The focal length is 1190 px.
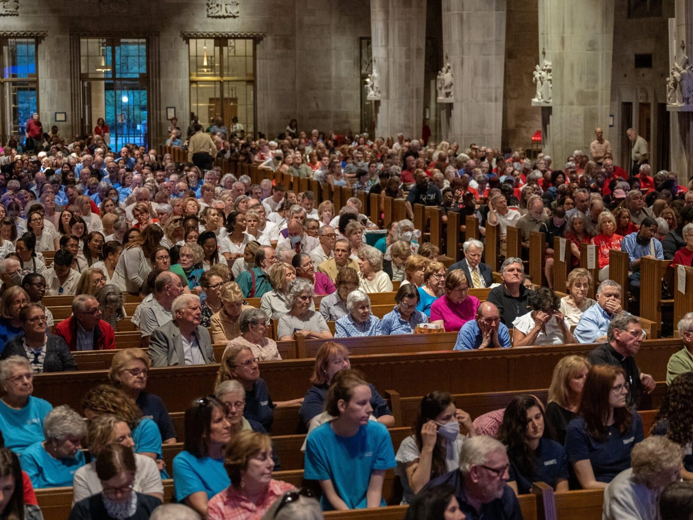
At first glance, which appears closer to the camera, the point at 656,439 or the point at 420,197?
the point at 656,439

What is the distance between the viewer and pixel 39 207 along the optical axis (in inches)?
544

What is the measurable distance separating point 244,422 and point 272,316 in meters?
3.30

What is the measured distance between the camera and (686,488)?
4.90 meters

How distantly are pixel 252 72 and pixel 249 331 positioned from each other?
3122cm

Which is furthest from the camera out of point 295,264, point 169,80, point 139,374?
point 169,80

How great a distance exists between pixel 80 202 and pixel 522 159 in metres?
10.2

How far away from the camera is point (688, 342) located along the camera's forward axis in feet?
24.9

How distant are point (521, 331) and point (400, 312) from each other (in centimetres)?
96

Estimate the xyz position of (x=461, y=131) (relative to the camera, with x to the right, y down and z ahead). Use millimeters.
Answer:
(2556, -2847, 26266)

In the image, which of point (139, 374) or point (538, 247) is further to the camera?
point (538, 247)

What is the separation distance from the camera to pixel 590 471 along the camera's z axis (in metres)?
6.08

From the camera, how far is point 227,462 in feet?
17.1

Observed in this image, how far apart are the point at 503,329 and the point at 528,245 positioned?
18.0ft

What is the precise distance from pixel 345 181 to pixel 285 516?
1690 cm

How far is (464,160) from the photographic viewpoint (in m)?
22.1

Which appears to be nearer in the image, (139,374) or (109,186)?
(139,374)

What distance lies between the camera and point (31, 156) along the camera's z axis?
94.0 feet

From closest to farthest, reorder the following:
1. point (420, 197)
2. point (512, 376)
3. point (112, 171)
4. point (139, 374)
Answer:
point (139, 374) < point (512, 376) < point (420, 197) < point (112, 171)

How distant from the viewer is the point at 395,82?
101ft

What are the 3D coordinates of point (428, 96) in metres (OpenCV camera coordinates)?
(2.57, -5.12, 37.21)

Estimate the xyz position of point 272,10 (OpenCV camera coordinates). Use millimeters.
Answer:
(-2362, -8008, 38181)

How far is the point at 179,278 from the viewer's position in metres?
8.85
